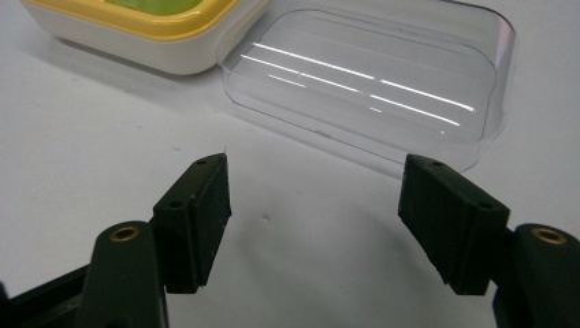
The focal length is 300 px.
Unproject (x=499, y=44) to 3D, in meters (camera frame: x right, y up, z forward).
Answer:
(0.120, 0.068, 0.168)

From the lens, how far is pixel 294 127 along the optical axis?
141 millimetres

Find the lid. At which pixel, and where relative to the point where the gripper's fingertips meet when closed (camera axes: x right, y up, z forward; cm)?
[370, 81], offset (3.3, 5.0, 4.4)

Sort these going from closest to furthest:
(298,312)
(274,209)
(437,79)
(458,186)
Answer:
(458,186) < (298,312) < (274,209) < (437,79)

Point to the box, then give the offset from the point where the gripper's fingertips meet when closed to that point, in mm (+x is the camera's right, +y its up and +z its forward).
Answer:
(137, 34), offset (-80, 67, 26)

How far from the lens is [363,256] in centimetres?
10.7

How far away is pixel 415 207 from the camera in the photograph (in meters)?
0.088

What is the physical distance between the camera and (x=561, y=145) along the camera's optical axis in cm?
13.0

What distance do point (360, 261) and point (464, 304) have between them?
1.39 inches

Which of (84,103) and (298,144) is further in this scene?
(84,103)

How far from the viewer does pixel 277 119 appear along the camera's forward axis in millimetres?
144

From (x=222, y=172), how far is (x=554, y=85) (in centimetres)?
17.1

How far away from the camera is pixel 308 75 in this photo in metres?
0.160

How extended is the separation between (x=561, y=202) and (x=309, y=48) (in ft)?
0.453

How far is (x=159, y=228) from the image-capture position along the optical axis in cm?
6.6

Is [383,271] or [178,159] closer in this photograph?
[383,271]

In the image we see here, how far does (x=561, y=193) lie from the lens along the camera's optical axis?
117 mm

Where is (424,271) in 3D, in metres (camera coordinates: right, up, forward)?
(0.047, -0.038, 0.103)

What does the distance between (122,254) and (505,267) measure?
0.263 ft
